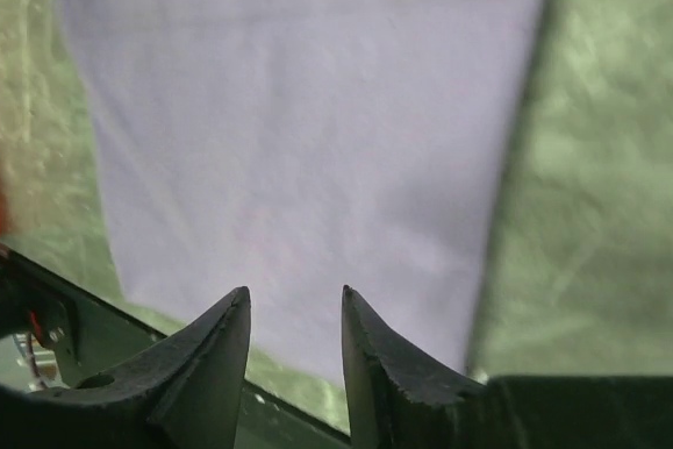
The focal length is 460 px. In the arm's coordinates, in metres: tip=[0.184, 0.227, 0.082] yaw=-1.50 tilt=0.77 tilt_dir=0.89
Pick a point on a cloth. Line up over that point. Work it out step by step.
Cloth: pixel (302, 122)
Spot straight below the gripper: (393, 236)
Error right in the image ≈ -0.049 m
Error up in the image ≈ 0.046 m
Image right, in the arm's axes = (cos(yaw), sin(yaw)) = (cos(-1.50), sin(-1.50)) = (0.071, -0.997)
Image up, in the arm's axes = (-sin(yaw), cos(yaw)) = (0.997, 0.071)
Move = error right × image right + error up × image up = -0.049 × (0.071, -0.997) + 0.046 × (0.997, 0.071) = (0.042, 0.052) m
Target = tip + move = (0.184, 0.227) + (0.042, 0.052) = (0.226, 0.279) m
Distance to move = √(0.042² + 0.052²) = 0.067 m
Lined up before the move (within 0.02 m)? 0.067 ≥ 0.02, so no
